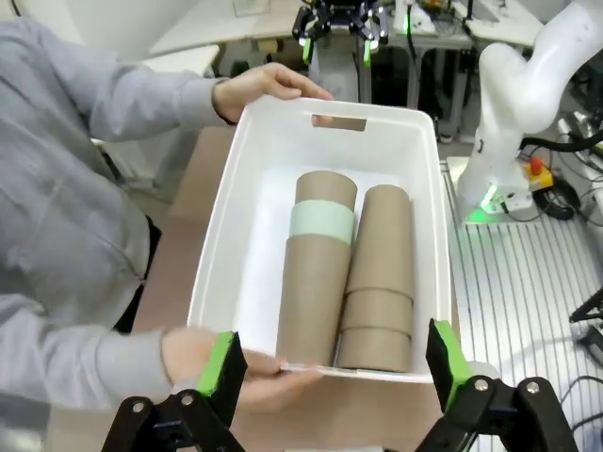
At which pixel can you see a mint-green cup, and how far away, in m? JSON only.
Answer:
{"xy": [322, 223], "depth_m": 0.373}

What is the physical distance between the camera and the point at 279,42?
2891 millimetres

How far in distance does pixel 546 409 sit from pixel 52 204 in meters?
0.60

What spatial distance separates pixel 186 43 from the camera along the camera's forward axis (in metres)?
1.63

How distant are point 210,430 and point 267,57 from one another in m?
3.02

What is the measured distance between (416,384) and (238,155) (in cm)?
42.9

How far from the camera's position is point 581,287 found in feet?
2.13

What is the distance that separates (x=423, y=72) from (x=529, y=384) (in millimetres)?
2615

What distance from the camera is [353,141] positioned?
0.47 m

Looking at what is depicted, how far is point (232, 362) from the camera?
0.401 ft

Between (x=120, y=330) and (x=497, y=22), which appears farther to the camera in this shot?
(x=497, y=22)

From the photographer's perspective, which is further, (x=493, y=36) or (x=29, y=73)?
(x=493, y=36)

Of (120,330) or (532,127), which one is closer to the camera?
(532,127)

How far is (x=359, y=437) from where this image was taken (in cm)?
44.5

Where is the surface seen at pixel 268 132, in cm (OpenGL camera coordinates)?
(-5.0, 14.7, -48.1)

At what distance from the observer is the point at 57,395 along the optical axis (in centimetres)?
28.4

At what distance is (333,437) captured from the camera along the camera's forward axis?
1.475 feet

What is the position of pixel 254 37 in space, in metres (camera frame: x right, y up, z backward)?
(-0.250, 1.017, -1.563)
